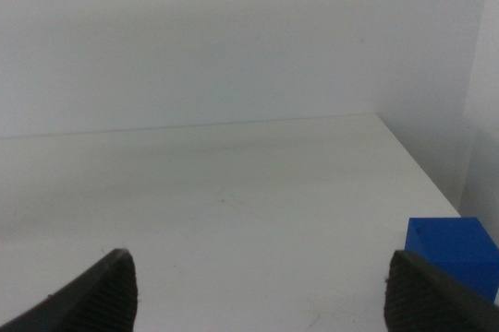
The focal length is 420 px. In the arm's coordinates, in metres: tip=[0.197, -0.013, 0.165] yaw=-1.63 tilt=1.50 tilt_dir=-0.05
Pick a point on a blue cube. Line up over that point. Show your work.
Blue cube: pixel (450, 240)
Going straight down, the gripper lands: below the picture
Gap right in the picture ~ 0.135 m
Gap up in the picture ~ 0.154 m
Picture right, in the arm's axes = (cos(yaw), sin(yaw)) = (cos(-1.63), sin(-1.63)) = (-0.059, -0.998)
Picture up, in the arm's axes = (-sin(yaw), cos(yaw)) = (0.998, -0.059)
Move = gap right * picture right + gap up * picture up = 0.135 * (-0.059, -0.998) + 0.154 * (0.998, -0.059) = (0.146, -0.144) m
Target = tip + move = (0.197, -0.013) + (0.146, -0.144) = (0.343, -0.157) m
Distance to move = sqrt(0.146**2 + (-0.144)**2) = 0.205 m
Lined up to begin with (within 0.02 m)? 0.205 >= 0.02, so no
